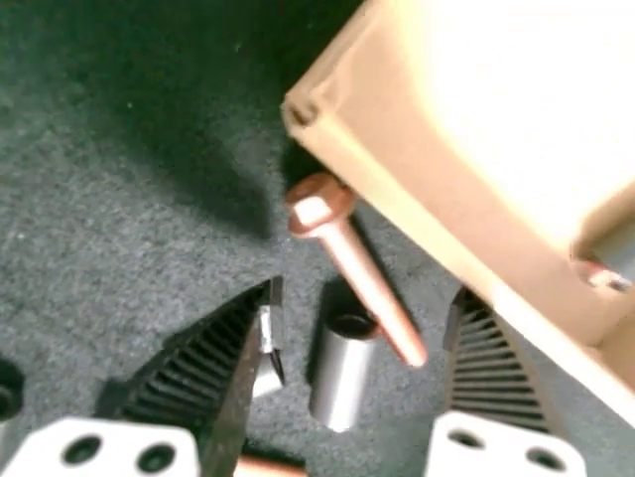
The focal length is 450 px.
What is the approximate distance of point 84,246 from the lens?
11.5 cm

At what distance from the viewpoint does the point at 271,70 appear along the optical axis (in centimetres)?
10.7

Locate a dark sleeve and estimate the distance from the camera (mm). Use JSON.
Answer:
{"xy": [339, 367], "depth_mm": 132}

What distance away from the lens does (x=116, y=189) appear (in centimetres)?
11.1

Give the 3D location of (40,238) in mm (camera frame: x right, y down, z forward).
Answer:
(-67, 2, 113)

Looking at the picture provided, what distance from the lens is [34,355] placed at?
0.124 meters

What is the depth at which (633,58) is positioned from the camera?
0.381ft

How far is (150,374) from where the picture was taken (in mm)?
88

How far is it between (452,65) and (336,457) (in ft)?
0.424

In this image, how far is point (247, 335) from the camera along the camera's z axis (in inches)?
4.09

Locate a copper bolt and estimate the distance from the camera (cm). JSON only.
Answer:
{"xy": [352, 260], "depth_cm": 11.9}

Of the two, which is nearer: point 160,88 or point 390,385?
point 160,88

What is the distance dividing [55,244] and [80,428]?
5.6 centimetres

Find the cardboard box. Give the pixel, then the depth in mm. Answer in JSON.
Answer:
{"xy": [466, 213], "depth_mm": 128}

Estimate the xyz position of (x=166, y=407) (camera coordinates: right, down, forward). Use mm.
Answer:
(-26, 32, 83)

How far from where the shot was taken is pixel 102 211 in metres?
0.112

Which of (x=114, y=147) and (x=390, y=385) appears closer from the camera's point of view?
(x=114, y=147)

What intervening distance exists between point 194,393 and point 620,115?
0.419 feet

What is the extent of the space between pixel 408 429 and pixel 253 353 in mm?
76
